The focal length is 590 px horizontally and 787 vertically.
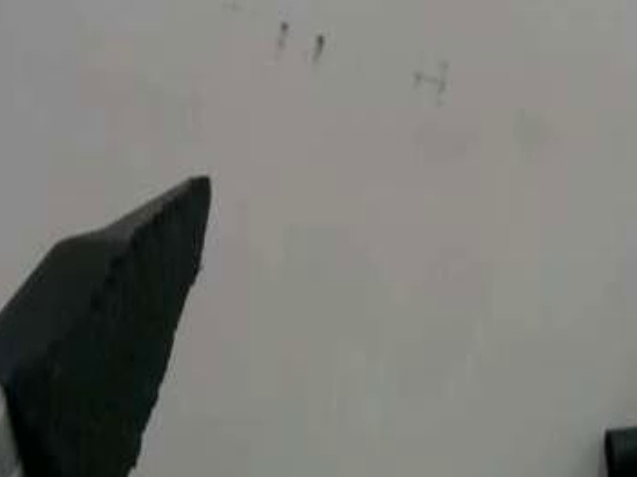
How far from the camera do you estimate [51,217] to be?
48.6 cm

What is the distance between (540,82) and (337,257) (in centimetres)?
19.6

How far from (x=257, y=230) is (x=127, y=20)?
0.527 ft

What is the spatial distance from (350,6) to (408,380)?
22.9 centimetres

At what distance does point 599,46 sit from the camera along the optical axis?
45.1cm

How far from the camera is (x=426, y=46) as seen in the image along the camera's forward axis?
46.2 centimetres

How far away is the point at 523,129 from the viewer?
0.458m

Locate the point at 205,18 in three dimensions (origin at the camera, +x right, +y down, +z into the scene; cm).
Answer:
(-8.8, -13.1, 47.3)

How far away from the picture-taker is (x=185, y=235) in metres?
0.122

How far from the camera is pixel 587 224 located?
455 millimetres

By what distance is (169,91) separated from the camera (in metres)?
0.477

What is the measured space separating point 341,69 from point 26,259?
27.0 centimetres

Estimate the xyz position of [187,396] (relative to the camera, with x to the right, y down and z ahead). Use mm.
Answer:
(-100, 92, 482)

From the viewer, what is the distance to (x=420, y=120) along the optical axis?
1.521ft

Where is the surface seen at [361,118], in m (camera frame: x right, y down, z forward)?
(0.035, -0.072, 0.467)

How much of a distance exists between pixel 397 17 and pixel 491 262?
167mm

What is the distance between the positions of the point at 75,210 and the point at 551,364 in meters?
0.388

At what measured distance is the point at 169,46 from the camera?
476 millimetres
